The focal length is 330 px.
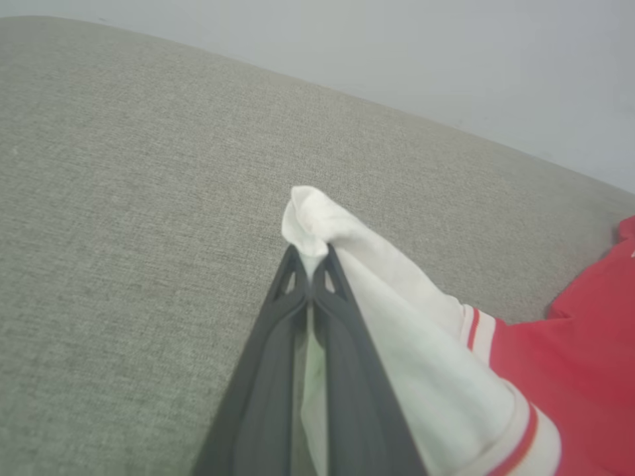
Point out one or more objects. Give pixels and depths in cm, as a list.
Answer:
- plain pale wall (495, 66): 51.5 cm

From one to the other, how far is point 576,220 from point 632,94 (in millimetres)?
449

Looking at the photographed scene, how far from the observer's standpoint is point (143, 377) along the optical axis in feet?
0.420

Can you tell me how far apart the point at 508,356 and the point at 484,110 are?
21.05 inches

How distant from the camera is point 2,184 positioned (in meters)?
0.163

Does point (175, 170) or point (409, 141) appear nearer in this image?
point (175, 170)

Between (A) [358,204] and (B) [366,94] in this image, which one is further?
(B) [366,94]

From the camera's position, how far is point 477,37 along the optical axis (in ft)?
1.597

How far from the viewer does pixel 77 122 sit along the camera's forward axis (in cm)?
20.7

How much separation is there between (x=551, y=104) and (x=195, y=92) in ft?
1.992

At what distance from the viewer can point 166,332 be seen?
139 mm

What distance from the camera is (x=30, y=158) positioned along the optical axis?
17.8cm

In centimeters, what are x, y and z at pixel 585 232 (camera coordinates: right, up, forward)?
(24.6, 0.5, 28.5)

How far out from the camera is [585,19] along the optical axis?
45.3cm

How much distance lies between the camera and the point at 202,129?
23.5cm

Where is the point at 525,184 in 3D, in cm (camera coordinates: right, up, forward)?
(21.1, 5.4, 31.8)

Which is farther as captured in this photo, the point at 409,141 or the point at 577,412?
the point at 409,141

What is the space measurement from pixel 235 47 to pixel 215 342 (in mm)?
545
